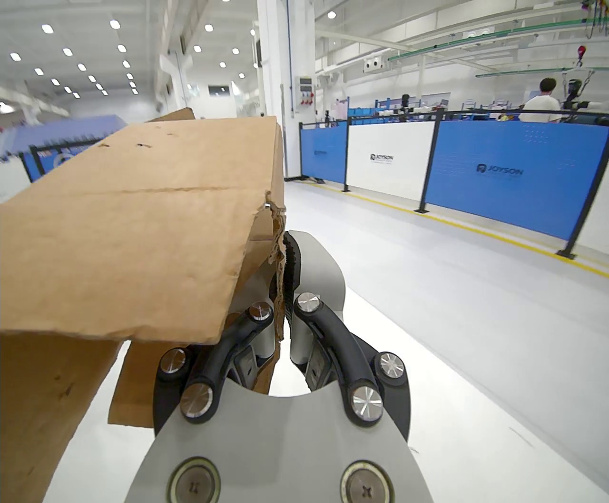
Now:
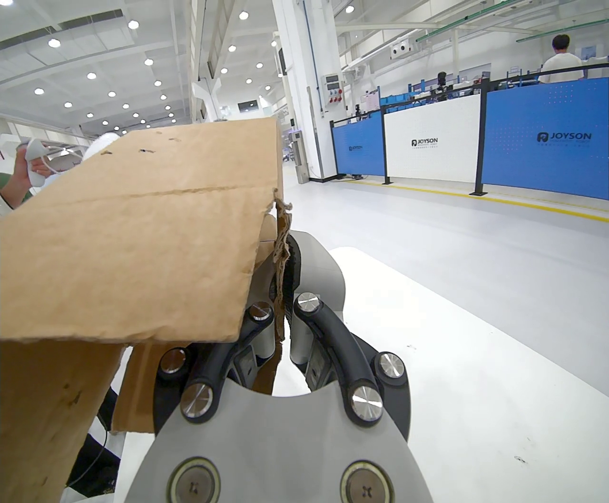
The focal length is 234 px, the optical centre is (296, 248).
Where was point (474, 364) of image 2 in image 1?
hidden
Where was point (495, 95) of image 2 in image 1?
[447, 125]
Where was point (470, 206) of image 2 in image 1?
[413, 222]
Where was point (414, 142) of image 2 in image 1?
[372, 156]
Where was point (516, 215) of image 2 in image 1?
[451, 234]
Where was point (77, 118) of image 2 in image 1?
[24, 72]
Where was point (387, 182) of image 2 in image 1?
[345, 189]
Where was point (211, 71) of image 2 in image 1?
[182, 46]
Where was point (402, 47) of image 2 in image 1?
[375, 63]
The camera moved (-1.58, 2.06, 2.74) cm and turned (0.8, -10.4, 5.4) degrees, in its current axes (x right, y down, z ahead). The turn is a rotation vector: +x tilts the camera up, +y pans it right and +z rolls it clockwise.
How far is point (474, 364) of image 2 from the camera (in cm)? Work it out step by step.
In image 1: hidden, so can't triangulate
Depth ≈ 31.9 cm
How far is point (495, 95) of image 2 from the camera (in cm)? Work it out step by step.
In image 1: (447, 125)
Lens distortion: too large to triangulate
Depth ≈ 199.3 cm
